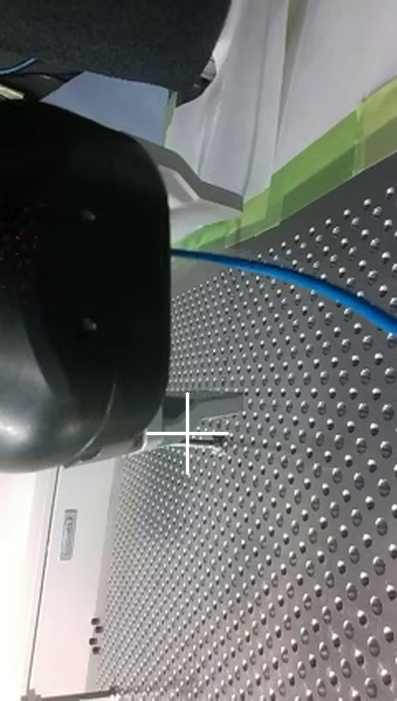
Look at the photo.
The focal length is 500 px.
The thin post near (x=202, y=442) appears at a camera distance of 18.2 inches.
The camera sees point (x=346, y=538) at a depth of 11.5 inches.
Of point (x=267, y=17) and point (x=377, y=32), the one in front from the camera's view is point (x=377, y=32).
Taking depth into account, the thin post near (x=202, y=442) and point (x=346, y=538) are 7.6 inches apart.
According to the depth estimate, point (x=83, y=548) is 48.2 inches from the camera.
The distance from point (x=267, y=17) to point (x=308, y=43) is 5.6 inches.
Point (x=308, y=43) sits 16.9 inches from the camera.
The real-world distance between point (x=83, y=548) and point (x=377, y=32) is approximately 47.7 inches.
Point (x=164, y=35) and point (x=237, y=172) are 12.9 inches apart.
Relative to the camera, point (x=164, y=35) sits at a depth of 28.4 inches.
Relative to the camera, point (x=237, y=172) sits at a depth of 21.2 inches.
